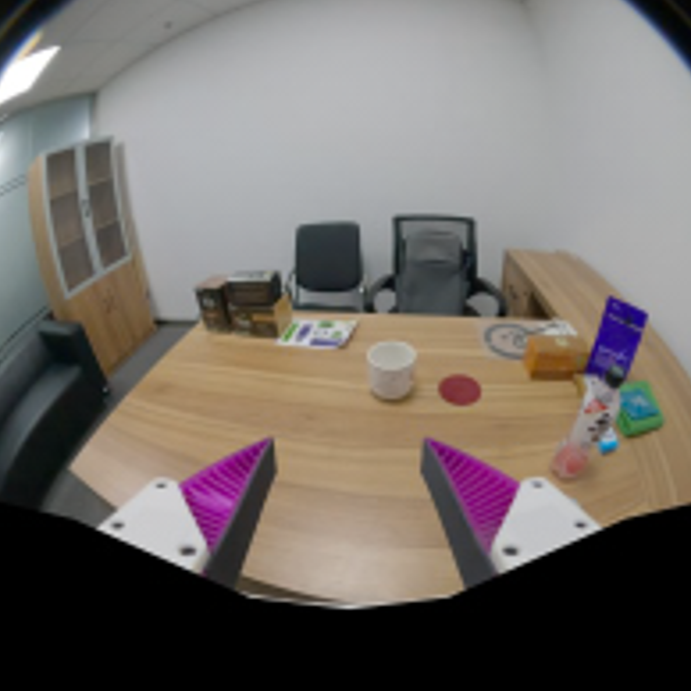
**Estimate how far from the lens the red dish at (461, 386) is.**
~606 millimeters

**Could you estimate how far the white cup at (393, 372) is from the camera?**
~542 millimeters

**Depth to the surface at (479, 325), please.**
~796 millimeters

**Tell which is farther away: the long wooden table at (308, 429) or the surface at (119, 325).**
the surface at (119, 325)

